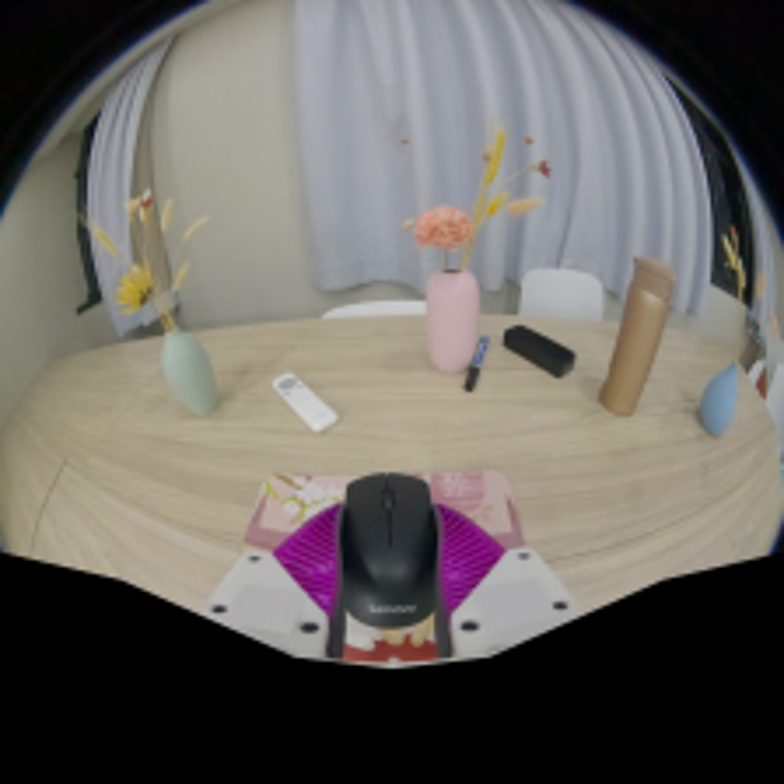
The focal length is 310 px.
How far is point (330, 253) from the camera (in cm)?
89.3
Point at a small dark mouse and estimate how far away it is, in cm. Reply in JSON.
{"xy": [386, 533], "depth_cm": 12.0}
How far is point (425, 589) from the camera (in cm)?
10.8
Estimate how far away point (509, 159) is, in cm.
67.1
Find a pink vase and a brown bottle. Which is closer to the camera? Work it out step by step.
Pink vase: pixel (453, 299), depth ≈ 36.3 cm
Brown bottle: pixel (628, 372), depth ≈ 30.4 cm
Comparison: 30.4 < 36.3
Closer: brown bottle
